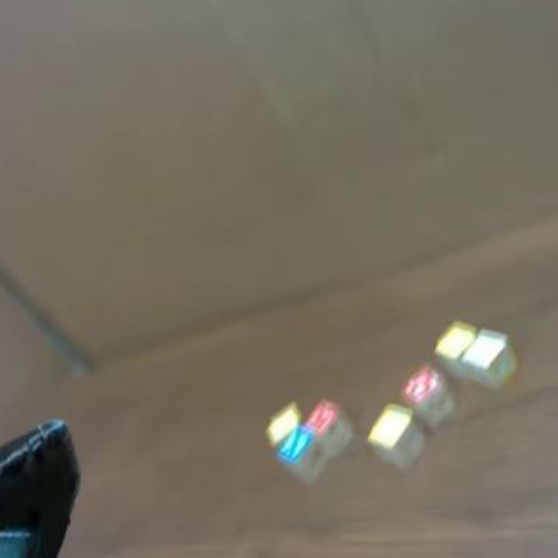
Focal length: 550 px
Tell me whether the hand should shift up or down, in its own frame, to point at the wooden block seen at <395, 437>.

Down

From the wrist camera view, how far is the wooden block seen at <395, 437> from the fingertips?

Approx. 37.1 cm

